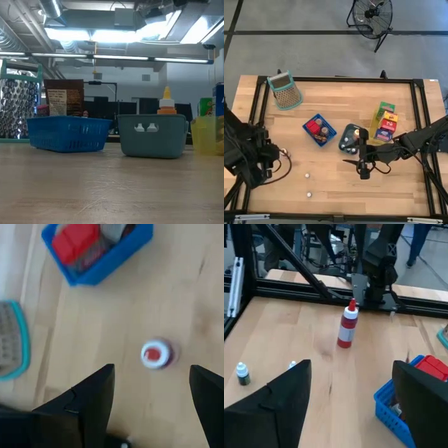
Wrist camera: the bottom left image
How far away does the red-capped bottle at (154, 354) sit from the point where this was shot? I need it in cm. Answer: 20.1 cm
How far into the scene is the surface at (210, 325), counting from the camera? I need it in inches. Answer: 10.5 in
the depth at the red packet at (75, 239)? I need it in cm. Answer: 26.6 cm
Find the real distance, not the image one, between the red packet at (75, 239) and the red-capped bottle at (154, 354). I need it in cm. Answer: 18.1 cm
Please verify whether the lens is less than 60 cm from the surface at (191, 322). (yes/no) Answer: Yes
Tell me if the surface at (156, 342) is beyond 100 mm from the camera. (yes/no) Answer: Yes
